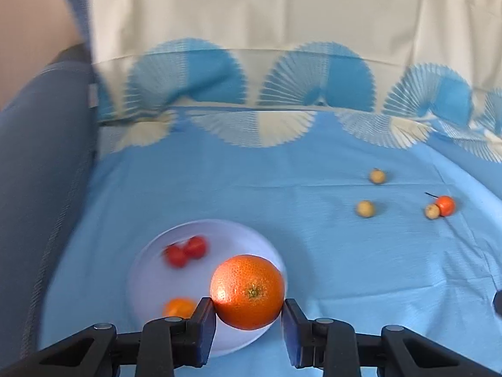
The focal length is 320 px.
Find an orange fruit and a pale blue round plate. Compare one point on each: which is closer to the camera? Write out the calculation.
Orange fruit: pixel (246, 283), depth ≈ 13.7 cm
Pale blue round plate: pixel (154, 281), depth ≈ 40.4 cm
Depths: 13.7 < 40.4
Closer to the camera: orange fruit
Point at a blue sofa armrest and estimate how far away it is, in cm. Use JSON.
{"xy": [21, 177], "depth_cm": 36.2}
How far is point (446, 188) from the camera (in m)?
0.548
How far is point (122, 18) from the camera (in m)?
0.501
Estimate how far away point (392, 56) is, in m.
0.604
